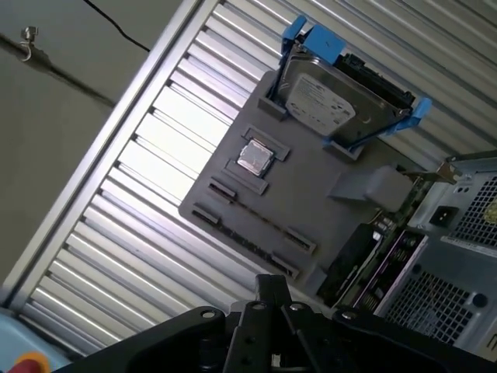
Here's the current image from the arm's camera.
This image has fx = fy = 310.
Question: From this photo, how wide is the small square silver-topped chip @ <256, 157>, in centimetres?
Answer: About 3.5 centimetres, judging by the image.

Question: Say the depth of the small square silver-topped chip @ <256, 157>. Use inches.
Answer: Somewhere near 13.9 inches.

